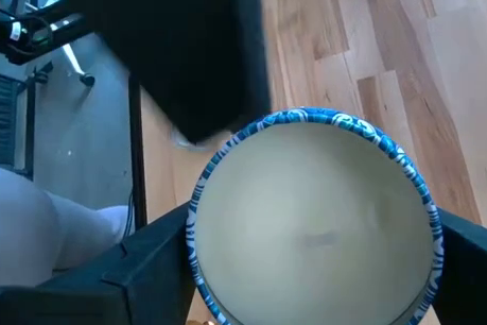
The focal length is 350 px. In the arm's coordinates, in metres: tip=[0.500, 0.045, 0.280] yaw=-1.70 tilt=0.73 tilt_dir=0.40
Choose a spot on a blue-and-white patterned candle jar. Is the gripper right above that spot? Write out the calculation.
Blue-and-white patterned candle jar: at (312, 239)
Going straight down, the gripper lands at: (312, 212)
Offset right in the picture ≈ 0.005 m
Offset up in the picture ≈ -0.008 m
Picture right, in the arm's axes = (cos(yaw), sin(yaw)) = (cos(-1.70), sin(-1.70)) = (-0.129, -0.992)
Picture up, in the arm's axes = (-sin(yaw), cos(yaw)) = (0.992, -0.129)
Move = offset right × picture right + offset up × picture up = 0.005 × (-0.129, -0.992) + (-0.008) × (0.992, -0.129) = (-0.009, -0.004) m
Goal = tip + move = (0.500, 0.045) + (-0.009, -0.004) = (0.491, 0.041) m
Distance to move = √((-0.009)² + (-0.004)²) = 0.010 m
Lined up (within 0.02 m)? 0.010 < 0.02, so yes
